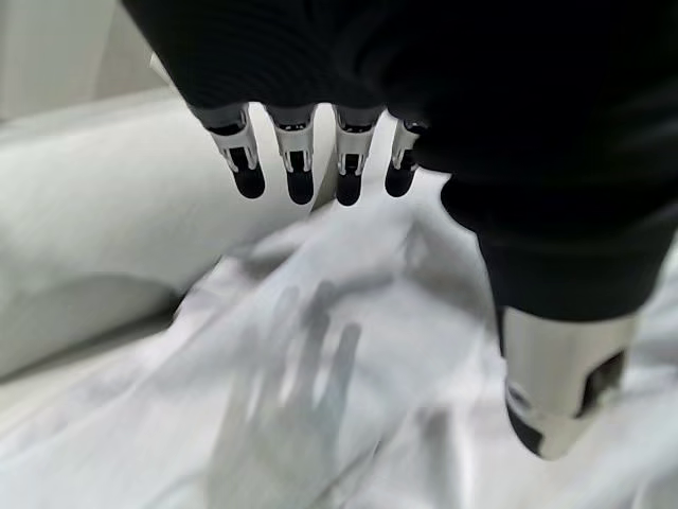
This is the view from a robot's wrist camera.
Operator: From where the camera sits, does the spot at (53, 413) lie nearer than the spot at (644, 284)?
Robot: No
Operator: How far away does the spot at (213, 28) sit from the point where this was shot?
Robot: 0.060 m or so.
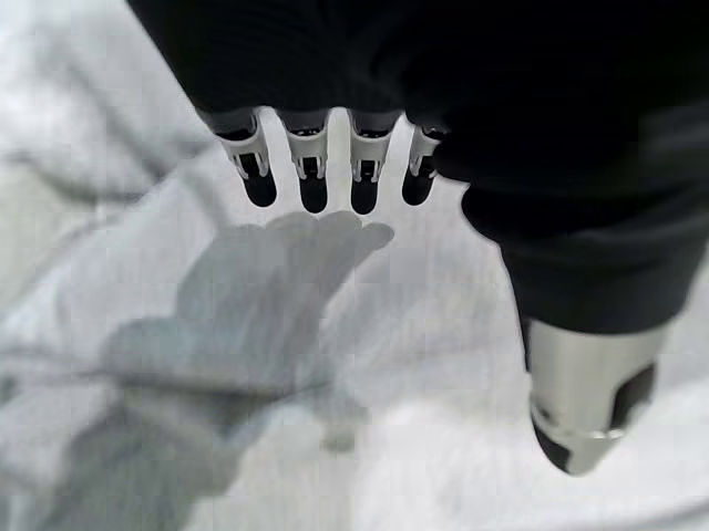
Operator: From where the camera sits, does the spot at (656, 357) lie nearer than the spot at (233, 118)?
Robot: Yes
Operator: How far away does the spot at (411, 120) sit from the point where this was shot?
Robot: 0.069 m or so.
